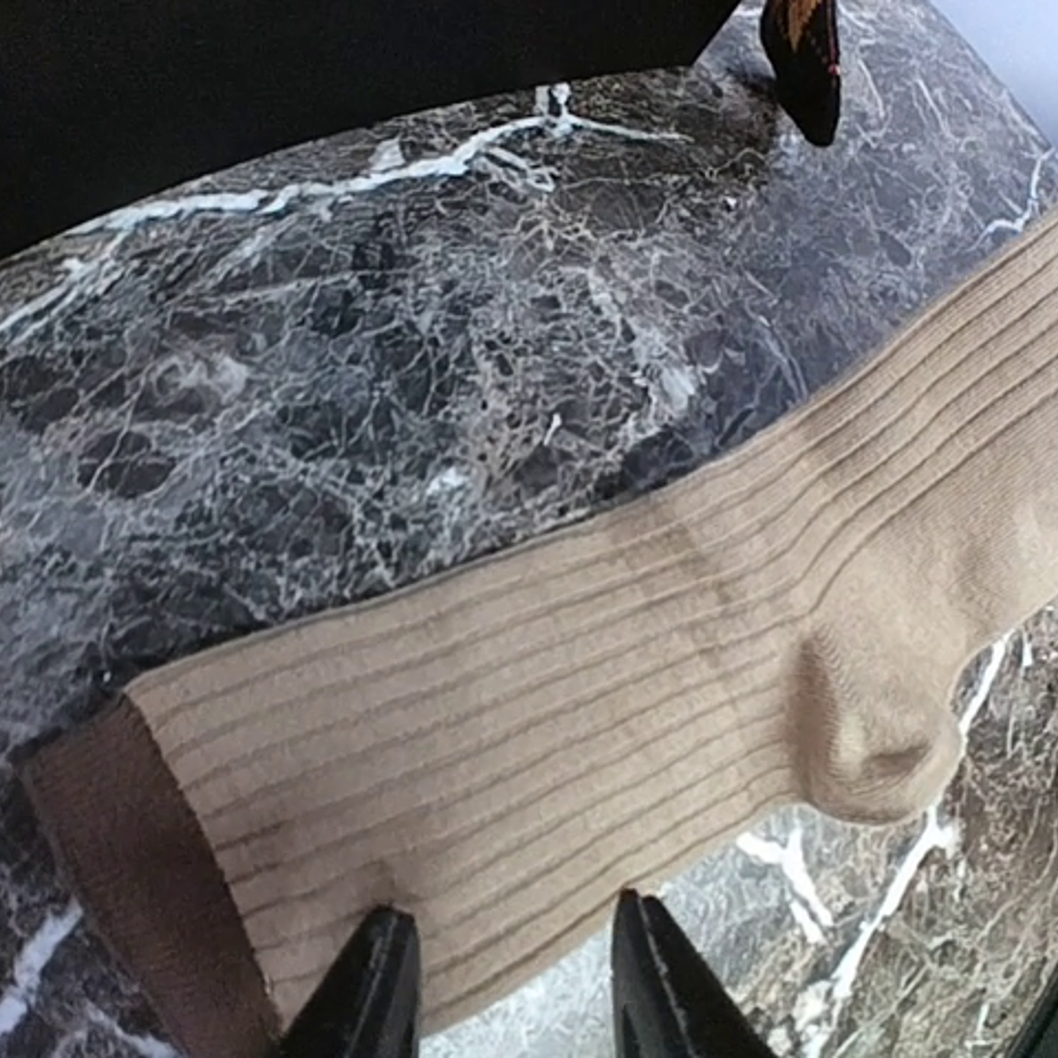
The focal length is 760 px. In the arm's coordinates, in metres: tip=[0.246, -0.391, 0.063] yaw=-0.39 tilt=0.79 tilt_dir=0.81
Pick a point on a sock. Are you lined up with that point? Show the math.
Sock: at (695, 662)
Going straight down, the gripper lands at: (435, 882)
Error right in the picture ≈ 0.058 m
Error up in the picture ≈ 0.043 m
Picture right, in the arm's axes = (cos(yaw), sin(yaw)) = (cos(-0.39), sin(-0.39)) = (0.925, -0.380)
Picture up, in the arm's axes = (-sin(yaw), cos(yaw)) = (0.380, 0.925)
Move = error right × picture right + error up × picture up = 0.058 × (0.925, -0.380) + 0.043 × (0.380, 0.925) = (0.070, 0.018) m
Target = tip + move = (0.246, -0.391) + (0.070, 0.018) = (0.316, -0.373) m
Distance to move = √(0.070² + 0.018²) = 0.072 m
Lined up (within 0.02 m)? 0.072 ≥ 0.02, so no
